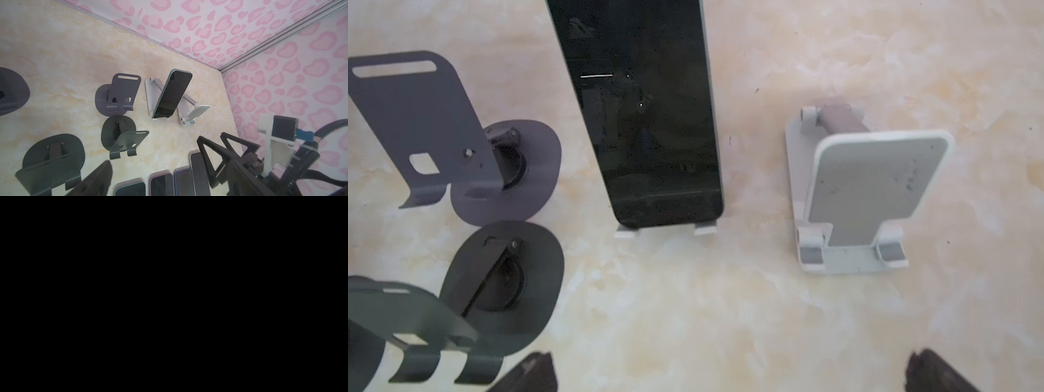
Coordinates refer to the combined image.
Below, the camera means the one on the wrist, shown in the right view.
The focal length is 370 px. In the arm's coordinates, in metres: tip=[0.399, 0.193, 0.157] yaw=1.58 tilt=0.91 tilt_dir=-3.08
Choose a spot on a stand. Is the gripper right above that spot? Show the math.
Stand: at (627, 232)
Going straight down, the gripper lands at: (741, 361)
Gap right in the image ≈ -0.073 m
Gap up in the image ≈ 0.070 m
Image right, in the arm's axes = (cos(yaw), sin(yaw)) = (cos(1.58), sin(1.58)) = (-0.009, 1.000)
Image up, in the arm's axes = (-sin(yaw), cos(yaw)) = (-1.000, -0.009)
Move = gap right × image right + gap up × image up = -0.073 × (-0.009, 1.000) + 0.070 × (-1.000, -0.009) = (-0.069, -0.074) m
Target = tip + move = (0.399, 0.193) + (-0.069, -0.074) = (0.330, 0.119) m
Distance to move = √((-0.069)² + (-0.074)²) = 0.101 m
Lined up (within 0.02 m)? 0.101 ≥ 0.02, so no
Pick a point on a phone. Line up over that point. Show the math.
Phone: at (634, 91)
Going straight down, the gripper lands at: (741, 361)
Gap right in the image ≈ -0.053 m
Gap up in the image ≈ 0.117 m
Image right, in the arm's axes = (cos(yaw), sin(yaw)) = (cos(1.58), sin(1.58)) = (-0.009, 1.000)
Image up, in the arm's axes = (-sin(yaw), cos(yaw)) = (-1.000, -0.009)
Move = gap right × image right + gap up × image up = -0.053 × (-0.009, 1.000) + 0.117 × (-1.000, -0.009) = (-0.117, -0.054) m
Target = tip + move = (0.399, 0.193) + (-0.117, -0.054) = (0.282, 0.139) m
Distance to move = √((-0.117)² + (-0.054)²) = 0.129 m
Lined up before the move (within 0.02 m)? 0.129 ≥ 0.02, so no
